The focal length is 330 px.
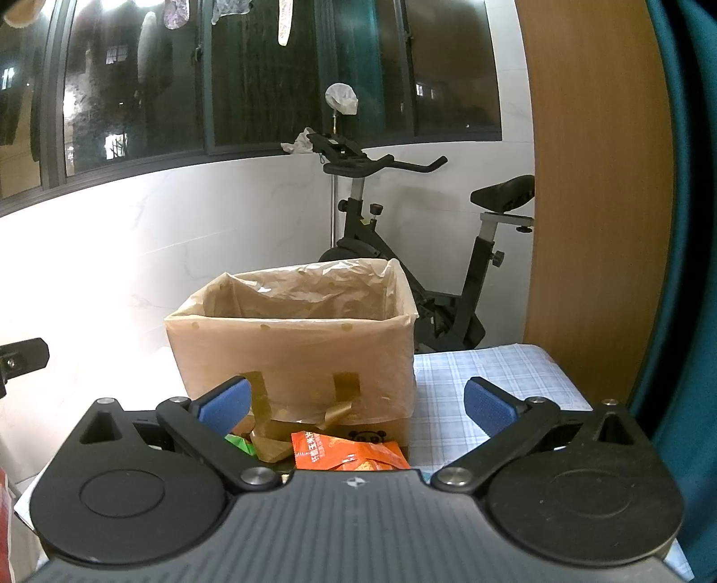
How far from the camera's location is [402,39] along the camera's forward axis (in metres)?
1.22

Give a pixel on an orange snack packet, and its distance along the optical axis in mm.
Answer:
(349, 452), 295 mm

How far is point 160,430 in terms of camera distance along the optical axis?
74 millimetres

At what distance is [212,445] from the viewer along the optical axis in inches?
2.54

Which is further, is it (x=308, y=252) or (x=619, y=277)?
(x=308, y=252)

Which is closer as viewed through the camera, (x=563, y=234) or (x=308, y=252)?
(x=563, y=234)

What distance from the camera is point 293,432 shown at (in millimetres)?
364

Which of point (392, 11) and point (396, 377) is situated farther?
point (392, 11)

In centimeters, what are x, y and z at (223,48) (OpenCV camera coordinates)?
(-60.3, -113.9, 113.1)

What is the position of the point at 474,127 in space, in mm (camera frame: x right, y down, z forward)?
(476, -676, 1157)

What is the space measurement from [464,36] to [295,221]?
114.2cm

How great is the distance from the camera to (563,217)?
1.769 ft

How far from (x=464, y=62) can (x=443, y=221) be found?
705 mm

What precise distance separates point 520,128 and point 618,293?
0.78m

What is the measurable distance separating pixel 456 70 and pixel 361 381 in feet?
4.47

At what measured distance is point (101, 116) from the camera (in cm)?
86.0

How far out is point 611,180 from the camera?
44.9 cm

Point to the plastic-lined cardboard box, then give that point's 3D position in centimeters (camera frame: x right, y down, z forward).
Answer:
(291, 354), at (-6.5, 5.9, 33.1)

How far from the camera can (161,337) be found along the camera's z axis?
1.10 metres
